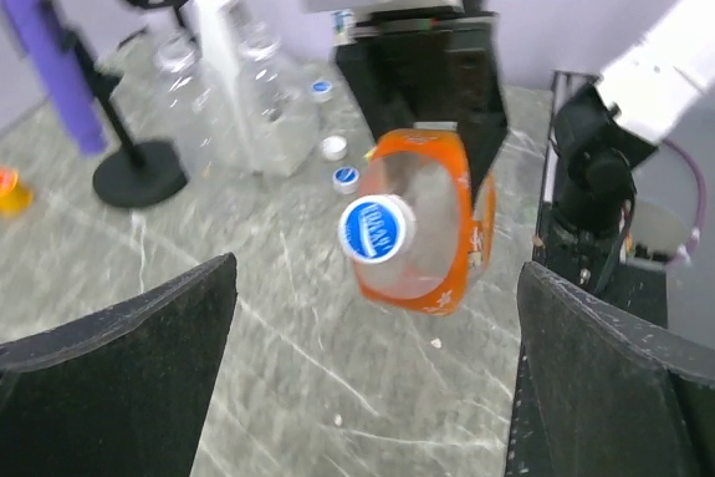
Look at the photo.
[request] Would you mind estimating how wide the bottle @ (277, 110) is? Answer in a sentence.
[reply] The real-world width of the bottle @ (277, 110) is close to 6.6 cm.
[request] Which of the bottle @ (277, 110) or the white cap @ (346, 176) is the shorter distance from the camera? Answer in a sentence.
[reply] Of the bottle @ (277, 110) and the white cap @ (346, 176), the one in front from the camera's view is the bottle.
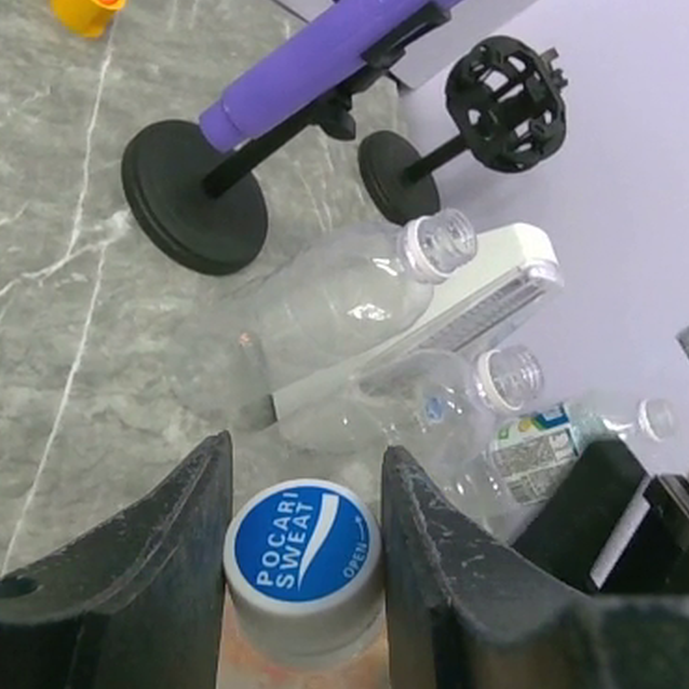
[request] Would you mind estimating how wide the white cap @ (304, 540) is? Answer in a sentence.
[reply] The real-world width of the white cap @ (304, 540) is close to 2.6 cm.
